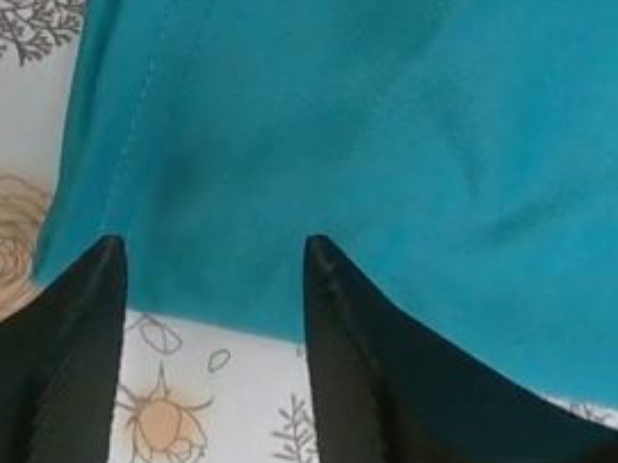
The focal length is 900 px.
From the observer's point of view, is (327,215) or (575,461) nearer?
(575,461)

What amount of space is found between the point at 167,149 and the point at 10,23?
1.63 inches

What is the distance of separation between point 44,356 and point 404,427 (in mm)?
38

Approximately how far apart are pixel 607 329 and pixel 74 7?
0.135 metres

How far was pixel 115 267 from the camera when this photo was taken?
0.440 feet

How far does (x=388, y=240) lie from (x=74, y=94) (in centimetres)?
7.3

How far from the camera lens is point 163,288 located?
19.7cm

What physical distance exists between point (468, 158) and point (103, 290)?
9.7 cm

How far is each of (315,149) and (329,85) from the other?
0.013m

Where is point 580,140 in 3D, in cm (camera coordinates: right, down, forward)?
(5.7, -2.0, 19.5)

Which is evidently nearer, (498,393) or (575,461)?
(575,461)

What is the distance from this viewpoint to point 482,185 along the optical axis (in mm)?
196

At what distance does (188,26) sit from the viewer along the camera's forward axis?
176 millimetres

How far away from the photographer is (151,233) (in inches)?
7.55

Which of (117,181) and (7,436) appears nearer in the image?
(7,436)

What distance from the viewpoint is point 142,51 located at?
17.6 centimetres

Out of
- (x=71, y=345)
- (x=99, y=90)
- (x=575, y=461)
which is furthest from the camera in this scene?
(x=99, y=90)

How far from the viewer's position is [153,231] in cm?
19.2

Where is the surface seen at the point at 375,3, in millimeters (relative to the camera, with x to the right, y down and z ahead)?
(13, -46, 179)

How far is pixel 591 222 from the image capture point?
0.659 feet

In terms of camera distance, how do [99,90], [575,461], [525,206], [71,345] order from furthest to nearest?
1. [525,206]
2. [99,90]
3. [71,345]
4. [575,461]

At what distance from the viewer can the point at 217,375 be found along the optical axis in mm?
208

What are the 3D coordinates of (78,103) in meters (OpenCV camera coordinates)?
(-0.048, -0.026, 0.181)
